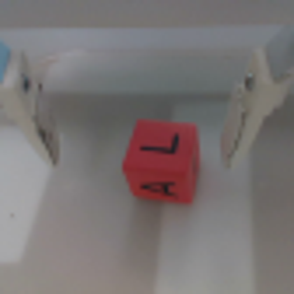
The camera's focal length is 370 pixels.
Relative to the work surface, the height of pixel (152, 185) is 2.0 cm.
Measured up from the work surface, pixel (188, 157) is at 3.8 cm.
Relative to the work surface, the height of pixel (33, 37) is 1.6 cm.
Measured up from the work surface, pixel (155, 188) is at 1.7 cm.
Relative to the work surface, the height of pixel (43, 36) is 1.6 cm.
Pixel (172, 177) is 3.2 cm above the work surface.
